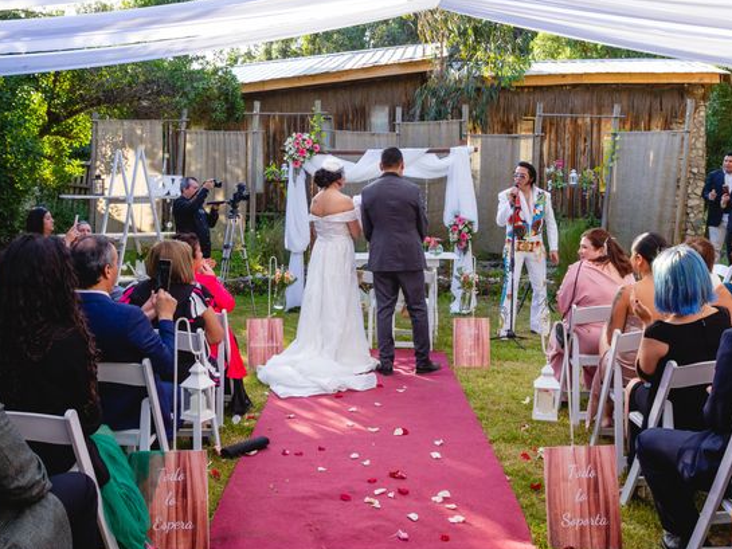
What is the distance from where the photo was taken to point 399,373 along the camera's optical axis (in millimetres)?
7690

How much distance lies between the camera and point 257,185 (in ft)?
49.1

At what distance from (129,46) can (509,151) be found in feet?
25.1

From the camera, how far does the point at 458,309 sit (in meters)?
10.6

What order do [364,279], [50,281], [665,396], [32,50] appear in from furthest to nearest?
[364,279]
[32,50]
[665,396]
[50,281]

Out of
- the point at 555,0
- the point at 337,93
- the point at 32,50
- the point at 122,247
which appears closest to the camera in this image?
the point at 555,0

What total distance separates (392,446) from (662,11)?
316 centimetres

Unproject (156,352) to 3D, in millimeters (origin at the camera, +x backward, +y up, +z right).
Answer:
(-4051, -373, -1004)

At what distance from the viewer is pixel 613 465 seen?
3.73m

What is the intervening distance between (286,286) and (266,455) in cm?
553

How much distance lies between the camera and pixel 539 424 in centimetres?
599

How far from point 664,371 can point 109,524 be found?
2.58 m

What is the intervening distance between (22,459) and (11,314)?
2.64 feet

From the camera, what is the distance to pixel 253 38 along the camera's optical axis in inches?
290

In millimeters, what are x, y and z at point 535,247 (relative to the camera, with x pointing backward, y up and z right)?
(-8924, 286, 1799)

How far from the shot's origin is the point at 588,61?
18.3 meters

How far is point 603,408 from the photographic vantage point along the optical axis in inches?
199

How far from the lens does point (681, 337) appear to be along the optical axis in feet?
13.2

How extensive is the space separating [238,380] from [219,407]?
47 cm

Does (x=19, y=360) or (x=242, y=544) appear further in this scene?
(x=242, y=544)

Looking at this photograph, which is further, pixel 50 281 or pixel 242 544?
pixel 242 544

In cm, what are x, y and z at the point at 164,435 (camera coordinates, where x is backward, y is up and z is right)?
(-430, -82, -102)

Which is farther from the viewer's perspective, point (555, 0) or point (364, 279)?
point (364, 279)
